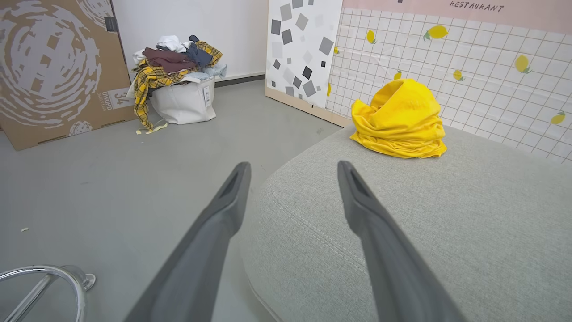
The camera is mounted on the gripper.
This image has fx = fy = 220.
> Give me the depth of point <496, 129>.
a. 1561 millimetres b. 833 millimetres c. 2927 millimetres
b.
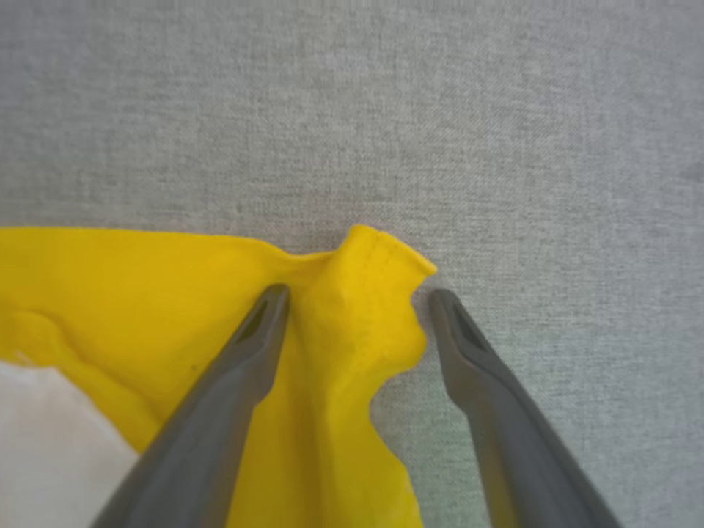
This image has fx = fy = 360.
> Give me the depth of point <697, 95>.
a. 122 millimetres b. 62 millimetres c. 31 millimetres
a.
